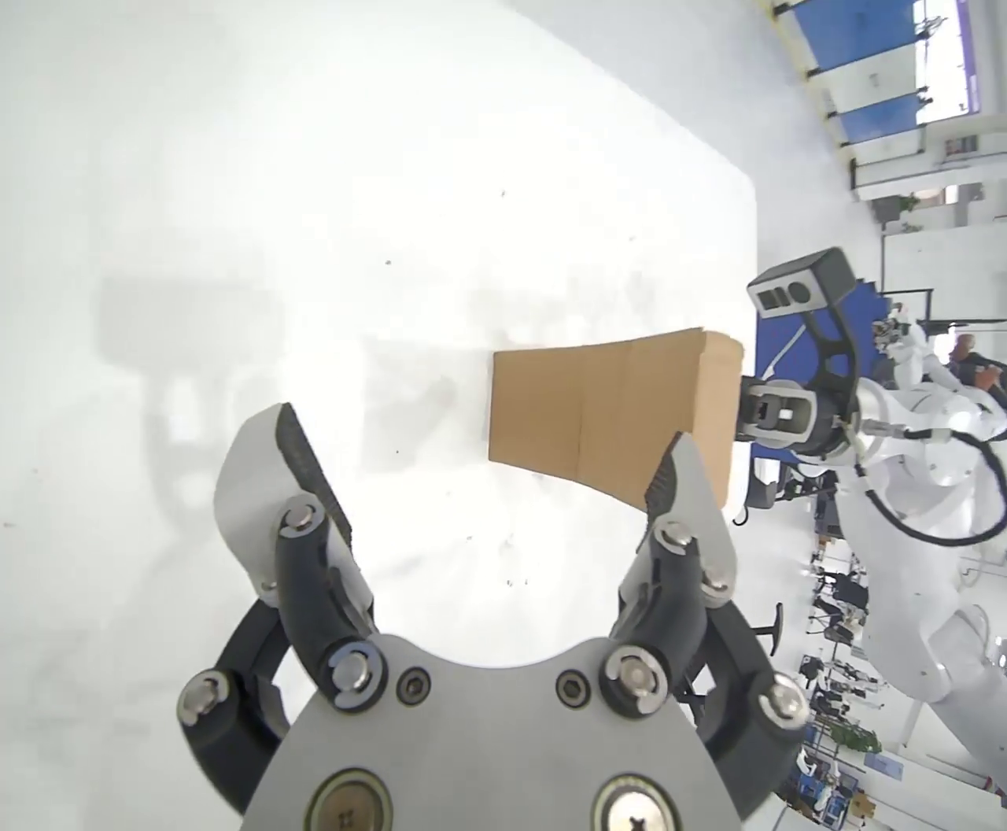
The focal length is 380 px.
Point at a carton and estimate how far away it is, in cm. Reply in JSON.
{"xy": [606, 408], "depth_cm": 20.6}
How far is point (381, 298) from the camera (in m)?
0.212
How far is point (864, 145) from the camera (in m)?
4.189
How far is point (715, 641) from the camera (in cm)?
7.7
